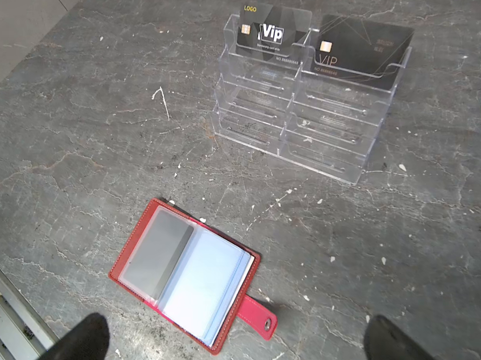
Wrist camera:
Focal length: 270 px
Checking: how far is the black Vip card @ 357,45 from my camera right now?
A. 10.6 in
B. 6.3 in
A.
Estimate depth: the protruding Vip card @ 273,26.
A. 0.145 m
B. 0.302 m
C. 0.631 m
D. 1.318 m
B.
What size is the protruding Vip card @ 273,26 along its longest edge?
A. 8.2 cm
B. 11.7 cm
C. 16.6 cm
A.
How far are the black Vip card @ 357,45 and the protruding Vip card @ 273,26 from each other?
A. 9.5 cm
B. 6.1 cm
A.
